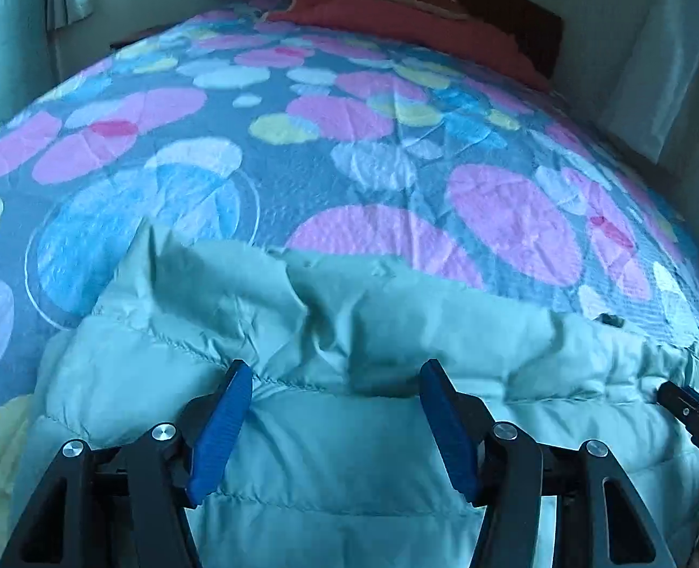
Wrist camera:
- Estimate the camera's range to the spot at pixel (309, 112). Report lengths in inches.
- 12.9 in
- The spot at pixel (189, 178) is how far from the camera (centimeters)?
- 21.8 cm
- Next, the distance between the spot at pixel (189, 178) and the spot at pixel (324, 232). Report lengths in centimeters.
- 11.4 cm
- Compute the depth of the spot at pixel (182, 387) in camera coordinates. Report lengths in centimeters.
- 10.5 cm
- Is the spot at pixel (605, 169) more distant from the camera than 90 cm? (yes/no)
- No
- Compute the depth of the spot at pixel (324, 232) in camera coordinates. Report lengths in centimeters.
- 21.0 cm
